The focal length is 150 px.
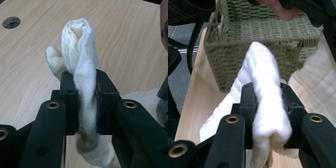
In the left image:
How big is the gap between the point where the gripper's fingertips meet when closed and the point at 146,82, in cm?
24.3

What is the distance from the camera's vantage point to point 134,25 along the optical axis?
15.87 inches

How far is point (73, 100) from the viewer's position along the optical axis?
82 millimetres

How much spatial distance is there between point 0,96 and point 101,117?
0.274 metres

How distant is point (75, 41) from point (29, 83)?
23.5 centimetres

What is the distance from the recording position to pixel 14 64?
1.085 ft

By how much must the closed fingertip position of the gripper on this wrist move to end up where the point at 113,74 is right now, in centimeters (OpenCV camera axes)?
(6.0, -2.2, 21.4)

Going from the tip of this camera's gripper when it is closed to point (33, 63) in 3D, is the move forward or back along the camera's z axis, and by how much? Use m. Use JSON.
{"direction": "forward", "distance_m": 0.222}

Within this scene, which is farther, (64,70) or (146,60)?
(146,60)

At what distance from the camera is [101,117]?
0.085 m

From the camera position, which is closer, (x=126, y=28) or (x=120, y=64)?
(x=120, y=64)

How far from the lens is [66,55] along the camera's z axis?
104mm

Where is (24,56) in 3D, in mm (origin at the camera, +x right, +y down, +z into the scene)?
(-138, -64, 343)

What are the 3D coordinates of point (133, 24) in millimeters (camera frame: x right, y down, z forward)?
(127, -156, 406)

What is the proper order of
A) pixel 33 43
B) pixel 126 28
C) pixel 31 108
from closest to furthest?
1. pixel 31 108
2. pixel 33 43
3. pixel 126 28

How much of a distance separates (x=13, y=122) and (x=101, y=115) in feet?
0.774

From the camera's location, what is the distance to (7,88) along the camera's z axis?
301 millimetres

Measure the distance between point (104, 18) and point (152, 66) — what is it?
0.182m

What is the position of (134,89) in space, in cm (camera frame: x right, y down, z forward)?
(9.9, 1.0, 31.1)

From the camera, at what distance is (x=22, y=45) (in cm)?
36.0

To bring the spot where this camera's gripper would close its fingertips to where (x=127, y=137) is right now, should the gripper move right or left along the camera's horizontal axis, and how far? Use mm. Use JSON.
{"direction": "right", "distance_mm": 17}

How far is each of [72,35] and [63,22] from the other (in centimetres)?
33.0

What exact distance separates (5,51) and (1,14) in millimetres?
147

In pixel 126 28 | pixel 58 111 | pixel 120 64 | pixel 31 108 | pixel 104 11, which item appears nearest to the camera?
pixel 58 111

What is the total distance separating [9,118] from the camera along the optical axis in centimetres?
27.2

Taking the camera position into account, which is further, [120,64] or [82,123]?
[120,64]

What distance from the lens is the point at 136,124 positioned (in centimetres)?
6.2
